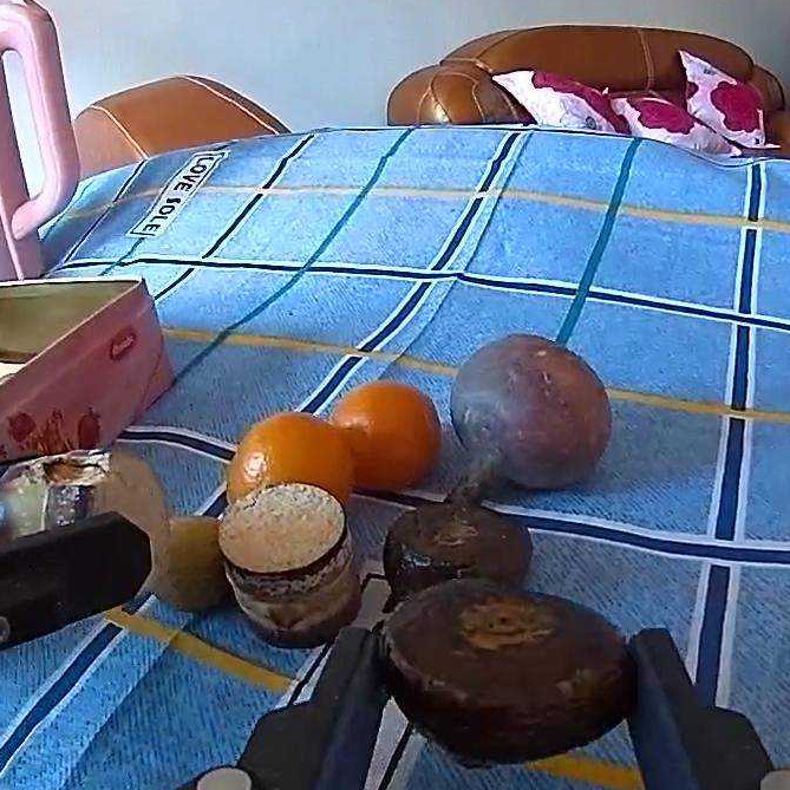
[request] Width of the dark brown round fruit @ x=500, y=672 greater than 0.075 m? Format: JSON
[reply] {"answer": false}
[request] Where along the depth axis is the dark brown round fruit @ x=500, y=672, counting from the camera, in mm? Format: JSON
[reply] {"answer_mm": 105}
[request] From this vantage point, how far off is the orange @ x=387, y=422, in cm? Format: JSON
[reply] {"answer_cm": 21.6}
